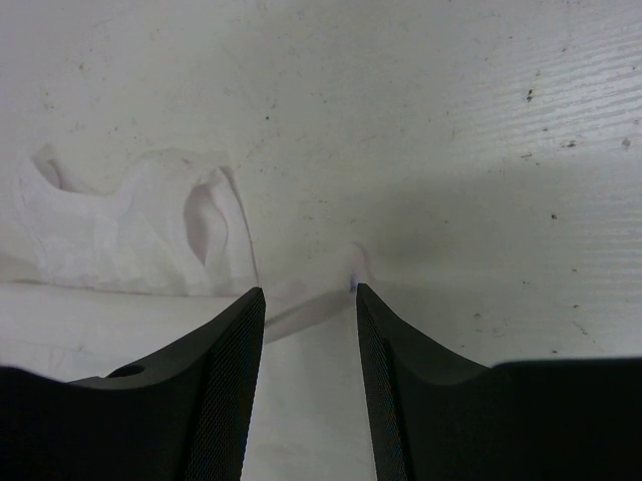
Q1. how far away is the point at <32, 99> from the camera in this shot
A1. 253 millimeters

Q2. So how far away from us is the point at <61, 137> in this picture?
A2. 245 millimeters

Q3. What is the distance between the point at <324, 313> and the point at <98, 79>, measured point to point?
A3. 183 millimeters

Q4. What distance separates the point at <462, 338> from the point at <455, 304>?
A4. 13 millimeters

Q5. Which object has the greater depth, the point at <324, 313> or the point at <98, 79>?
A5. The point at <98, 79>

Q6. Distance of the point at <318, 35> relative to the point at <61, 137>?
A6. 186 millimeters

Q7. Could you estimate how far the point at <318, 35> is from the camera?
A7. 156 millimeters

